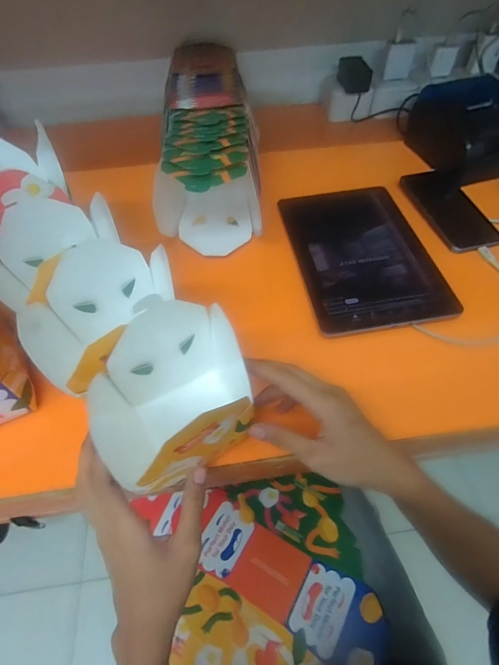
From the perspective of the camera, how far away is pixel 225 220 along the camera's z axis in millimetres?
506

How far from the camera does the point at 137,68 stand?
721mm

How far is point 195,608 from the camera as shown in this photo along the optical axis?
42.8 cm

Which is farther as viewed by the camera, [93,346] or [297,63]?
[297,63]

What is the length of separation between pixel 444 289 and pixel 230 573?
1.478 ft

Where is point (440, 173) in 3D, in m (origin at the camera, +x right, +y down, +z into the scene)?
(0.296, -0.244, 0.559)

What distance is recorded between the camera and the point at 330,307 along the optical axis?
407 mm

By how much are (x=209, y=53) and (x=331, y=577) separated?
30.95 inches

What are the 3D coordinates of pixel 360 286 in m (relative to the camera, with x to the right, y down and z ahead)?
(0.133, -0.054, 0.425)

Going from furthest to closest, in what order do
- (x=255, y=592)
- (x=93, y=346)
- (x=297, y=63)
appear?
1. (x=297, y=63)
2. (x=255, y=592)
3. (x=93, y=346)

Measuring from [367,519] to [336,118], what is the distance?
0.679 m

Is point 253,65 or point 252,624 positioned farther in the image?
point 253,65

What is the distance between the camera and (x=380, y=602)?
42.8cm

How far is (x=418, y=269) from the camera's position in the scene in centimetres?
43.1

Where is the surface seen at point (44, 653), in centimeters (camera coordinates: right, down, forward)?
(-53.0, 83.3, 88.5)

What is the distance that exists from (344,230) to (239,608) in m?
0.507

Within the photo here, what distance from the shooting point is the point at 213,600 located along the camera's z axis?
43.5cm

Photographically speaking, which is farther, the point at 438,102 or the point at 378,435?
the point at 438,102

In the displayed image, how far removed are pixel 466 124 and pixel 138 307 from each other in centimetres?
53.3

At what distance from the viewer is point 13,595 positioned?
0.929 m

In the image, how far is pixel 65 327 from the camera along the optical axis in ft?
1.193

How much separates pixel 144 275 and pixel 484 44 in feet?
2.270

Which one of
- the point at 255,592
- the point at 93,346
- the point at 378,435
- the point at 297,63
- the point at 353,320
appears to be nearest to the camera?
the point at 93,346
